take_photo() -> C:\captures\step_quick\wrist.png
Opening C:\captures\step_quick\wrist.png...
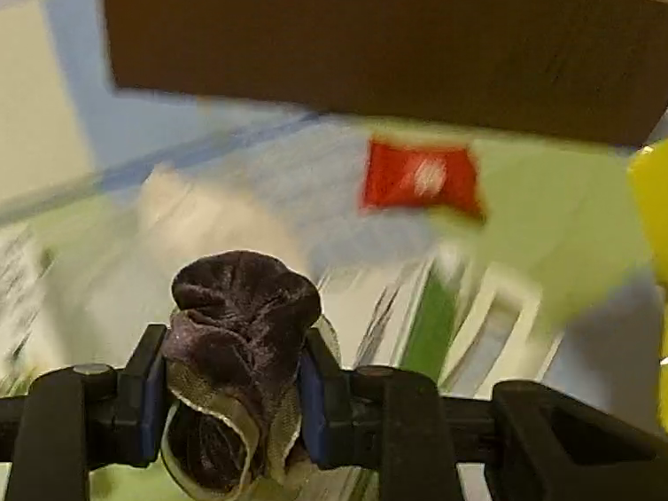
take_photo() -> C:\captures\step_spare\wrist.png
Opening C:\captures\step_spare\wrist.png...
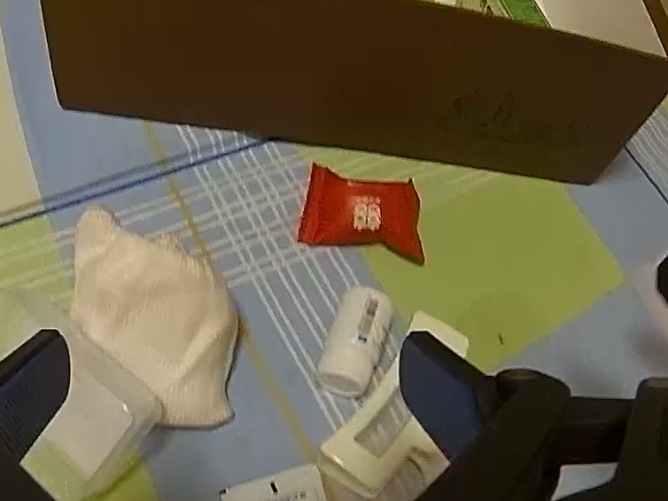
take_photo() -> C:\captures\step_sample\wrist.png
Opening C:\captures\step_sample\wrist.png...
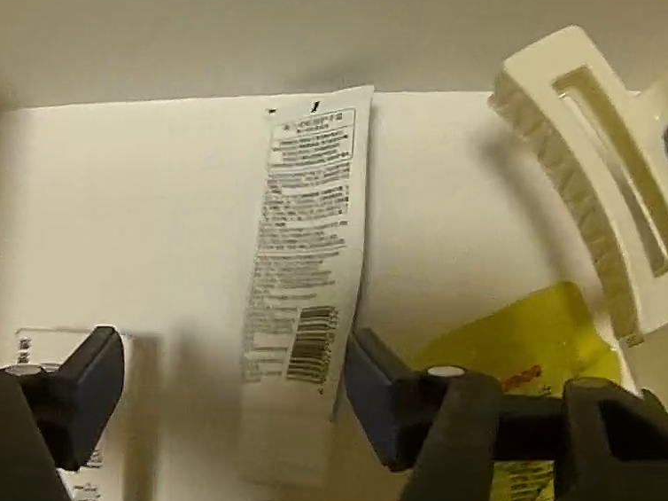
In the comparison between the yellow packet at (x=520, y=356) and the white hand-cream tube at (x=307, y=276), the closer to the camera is the yellow packet.
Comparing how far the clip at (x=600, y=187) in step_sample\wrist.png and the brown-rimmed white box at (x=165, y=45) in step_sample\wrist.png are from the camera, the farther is the brown-rimmed white box.
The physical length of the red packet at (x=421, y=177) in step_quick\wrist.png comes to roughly 6.2 cm.
